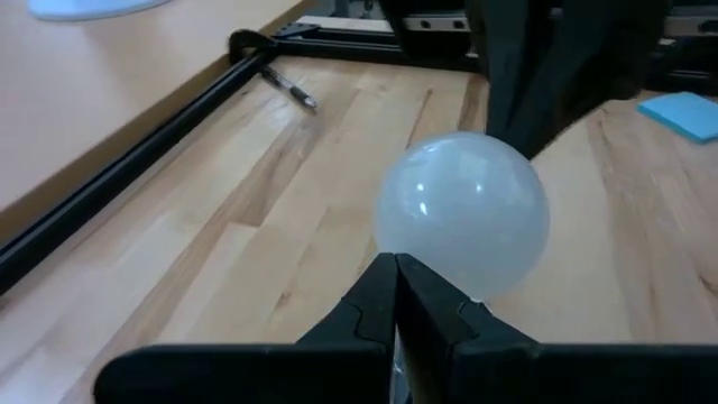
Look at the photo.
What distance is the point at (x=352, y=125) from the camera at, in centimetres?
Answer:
40.4 cm
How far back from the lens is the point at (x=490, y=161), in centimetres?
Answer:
11.9 cm
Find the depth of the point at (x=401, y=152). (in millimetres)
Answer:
365 mm
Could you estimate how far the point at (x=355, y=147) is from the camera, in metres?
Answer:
0.374 m
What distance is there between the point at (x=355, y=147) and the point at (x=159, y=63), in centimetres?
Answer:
36.6 cm
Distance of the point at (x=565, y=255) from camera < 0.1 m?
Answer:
nope
